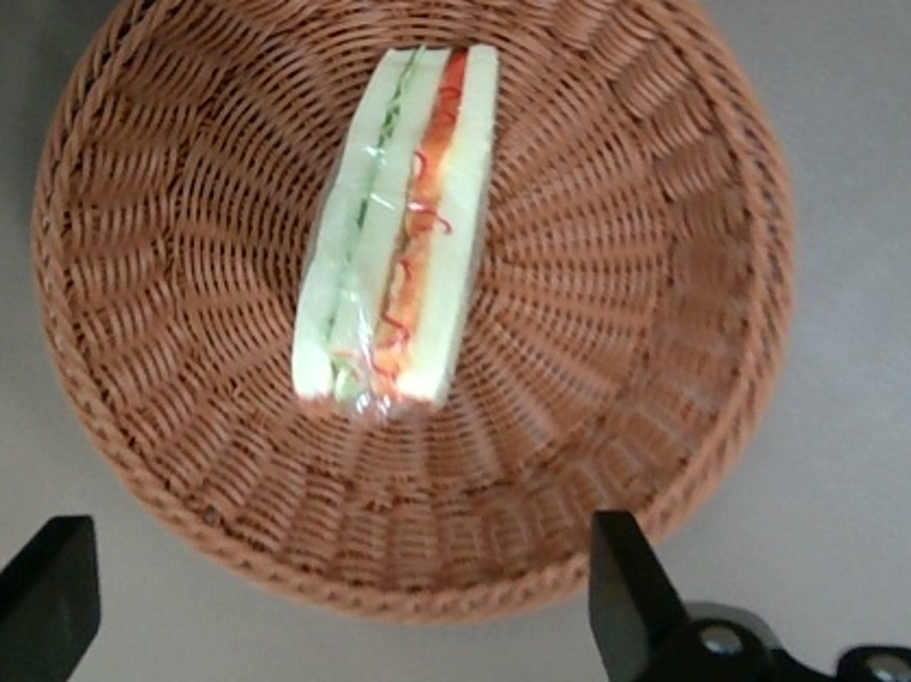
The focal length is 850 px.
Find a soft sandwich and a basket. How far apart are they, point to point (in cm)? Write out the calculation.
Soft sandwich: pixel (397, 227), depth ≈ 27.9 cm
Basket: pixel (665, 371), depth ≈ 35.7 cm
Offset in the image plane ≈ 12.3 cm
Depth offset = 35.7 - 27.9 = 7.8 cm
Total distance = sqrt(offset in the image plane^2 + depth offset^2) = sqrt(12.3^2 + 7.8^2) = 14.6 cm
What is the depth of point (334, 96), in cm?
35.0
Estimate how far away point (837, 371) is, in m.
0.38
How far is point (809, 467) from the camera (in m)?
0.39
